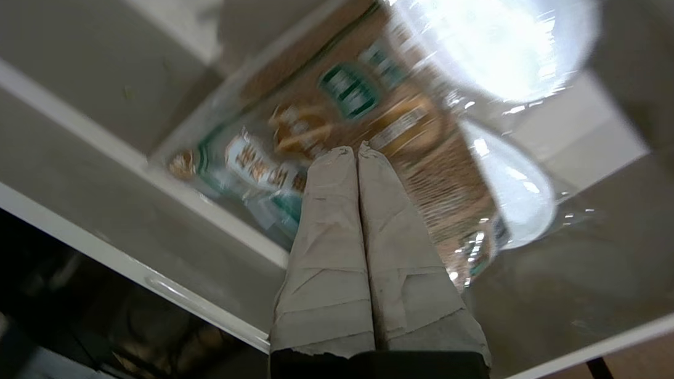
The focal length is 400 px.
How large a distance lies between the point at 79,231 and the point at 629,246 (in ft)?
1.369

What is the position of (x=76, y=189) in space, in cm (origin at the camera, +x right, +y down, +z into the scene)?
(-14.4, 0.0, 21.3)

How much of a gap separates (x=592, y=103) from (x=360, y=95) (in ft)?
0.729

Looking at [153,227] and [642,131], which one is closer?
[153,227]

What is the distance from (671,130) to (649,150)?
0.073ft

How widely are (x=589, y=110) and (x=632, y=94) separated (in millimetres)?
32

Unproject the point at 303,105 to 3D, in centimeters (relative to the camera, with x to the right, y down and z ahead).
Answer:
(-2.2, -5.5, 25.9)

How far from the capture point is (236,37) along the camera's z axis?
33.5 centimetres

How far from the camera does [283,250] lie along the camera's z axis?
0.940ft

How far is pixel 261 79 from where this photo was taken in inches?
10.26

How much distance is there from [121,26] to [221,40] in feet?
0.257

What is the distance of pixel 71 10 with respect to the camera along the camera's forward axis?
27.1 cm

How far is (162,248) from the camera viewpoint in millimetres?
233

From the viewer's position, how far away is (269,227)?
0.913 ft

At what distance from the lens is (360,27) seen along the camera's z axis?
26.8cm

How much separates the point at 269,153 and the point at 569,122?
0.903 ft

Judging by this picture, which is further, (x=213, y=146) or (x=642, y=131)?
(x=642, y=131)

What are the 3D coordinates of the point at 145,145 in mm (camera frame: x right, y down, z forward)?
(-124, -28, 252)

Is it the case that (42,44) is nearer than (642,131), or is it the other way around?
(42,44)

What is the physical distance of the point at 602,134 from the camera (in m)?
0.366

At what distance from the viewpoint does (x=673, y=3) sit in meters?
0.283
